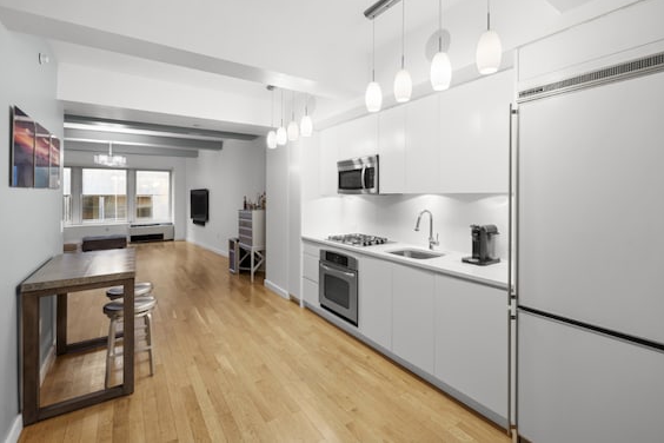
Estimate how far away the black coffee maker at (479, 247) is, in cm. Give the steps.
Opposite edges: (479, 224), (479, 265)
Actual span ≈ 31.3 cm
Span in the image = 265 - 224 = 41 px
Focal length ≈ 340 px
Distance = focal length * actual span / span in the image = 340 * 31.3 / 41 = 259.6 cm
